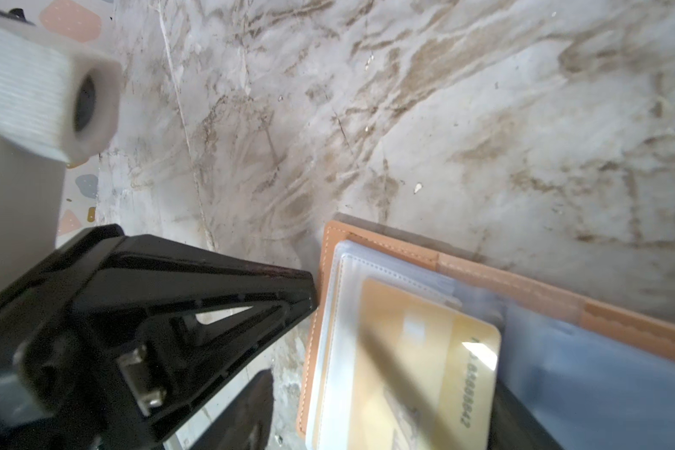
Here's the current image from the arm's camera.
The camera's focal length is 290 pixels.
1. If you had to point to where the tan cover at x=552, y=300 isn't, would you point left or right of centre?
Left
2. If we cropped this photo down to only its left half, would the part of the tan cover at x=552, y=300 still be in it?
No
